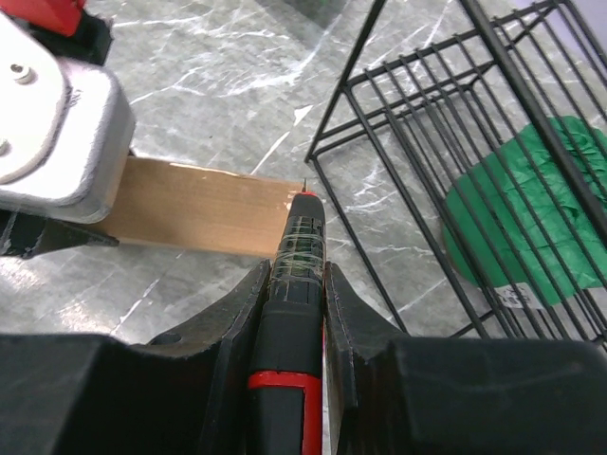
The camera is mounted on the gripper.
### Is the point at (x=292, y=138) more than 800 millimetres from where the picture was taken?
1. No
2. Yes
1.

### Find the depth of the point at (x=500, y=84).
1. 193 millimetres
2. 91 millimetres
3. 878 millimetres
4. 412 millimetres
4.

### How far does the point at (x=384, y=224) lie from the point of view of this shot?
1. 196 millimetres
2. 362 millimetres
2.

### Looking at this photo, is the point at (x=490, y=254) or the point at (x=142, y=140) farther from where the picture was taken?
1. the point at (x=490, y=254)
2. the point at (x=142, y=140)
2.

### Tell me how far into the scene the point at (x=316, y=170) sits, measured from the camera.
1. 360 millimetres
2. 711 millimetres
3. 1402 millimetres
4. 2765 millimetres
1.

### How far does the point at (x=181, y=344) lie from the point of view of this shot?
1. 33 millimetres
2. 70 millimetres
2.

